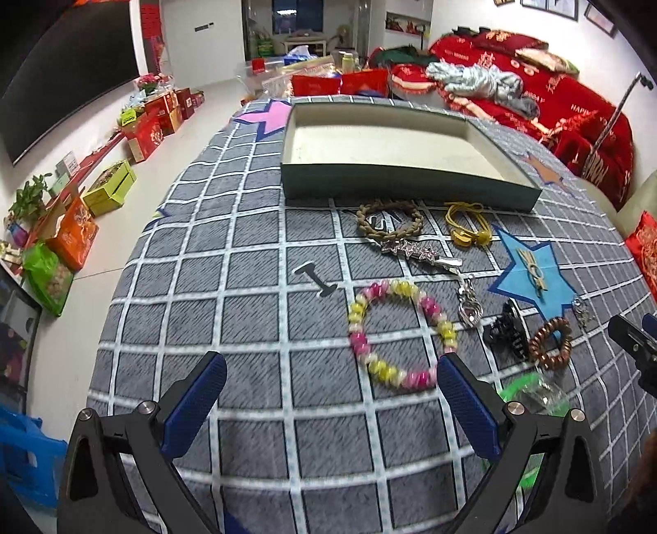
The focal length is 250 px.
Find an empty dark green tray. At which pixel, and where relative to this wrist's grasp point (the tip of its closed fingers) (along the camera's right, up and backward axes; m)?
(394,185), offset (0.056, 0.119, -0.077)

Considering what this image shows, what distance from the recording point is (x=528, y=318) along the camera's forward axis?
0.498 ft

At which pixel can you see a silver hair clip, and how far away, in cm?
(419, 253), 17.6 cm

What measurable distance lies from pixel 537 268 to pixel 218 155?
38.3cm

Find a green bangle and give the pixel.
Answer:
[530,390]

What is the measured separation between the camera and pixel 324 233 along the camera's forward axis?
19.2 cm

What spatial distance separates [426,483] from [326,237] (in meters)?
0.177

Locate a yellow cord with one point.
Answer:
(468, 226)

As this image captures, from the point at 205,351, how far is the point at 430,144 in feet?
1.178

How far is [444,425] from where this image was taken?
114mm

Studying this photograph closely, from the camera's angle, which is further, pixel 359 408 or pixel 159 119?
pixel 159 119

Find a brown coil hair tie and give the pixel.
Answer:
[550, 343]

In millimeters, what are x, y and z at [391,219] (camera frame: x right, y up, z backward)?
(50, 51, -201)

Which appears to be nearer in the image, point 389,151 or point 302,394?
point 302,394

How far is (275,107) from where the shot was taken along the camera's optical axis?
0.394 m

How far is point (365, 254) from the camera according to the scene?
182mm

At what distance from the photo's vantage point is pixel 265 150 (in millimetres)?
278

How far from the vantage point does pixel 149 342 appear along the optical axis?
0.448 feet

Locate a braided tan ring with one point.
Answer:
(388,222)

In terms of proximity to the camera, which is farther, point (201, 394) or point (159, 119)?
point (159, 119)

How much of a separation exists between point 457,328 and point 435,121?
0.350m

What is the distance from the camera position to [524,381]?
113 mm

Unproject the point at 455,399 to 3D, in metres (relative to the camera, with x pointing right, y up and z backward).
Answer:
(0.050, -0.047, -0.085)
